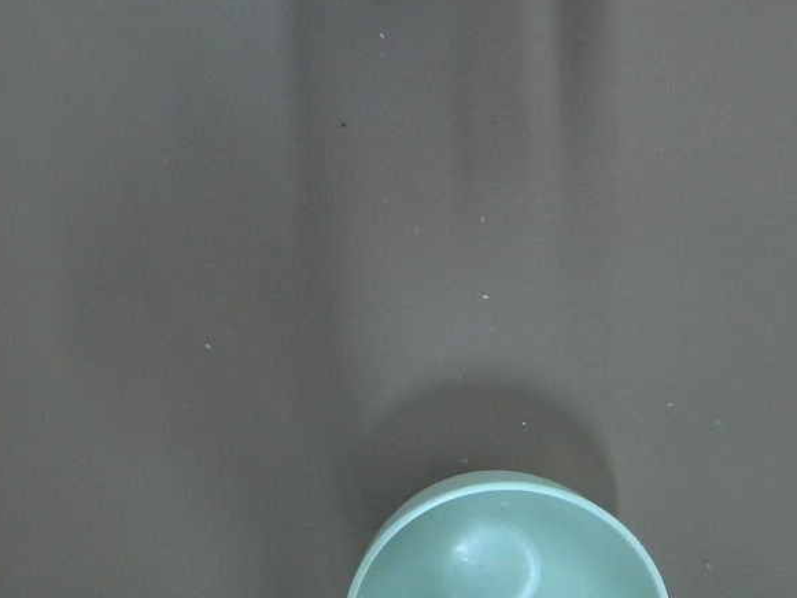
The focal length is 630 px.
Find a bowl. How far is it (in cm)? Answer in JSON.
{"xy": [493, 532], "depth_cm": 30.7}
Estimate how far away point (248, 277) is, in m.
0.30
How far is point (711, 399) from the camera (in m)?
0.30
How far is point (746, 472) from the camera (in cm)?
30.2
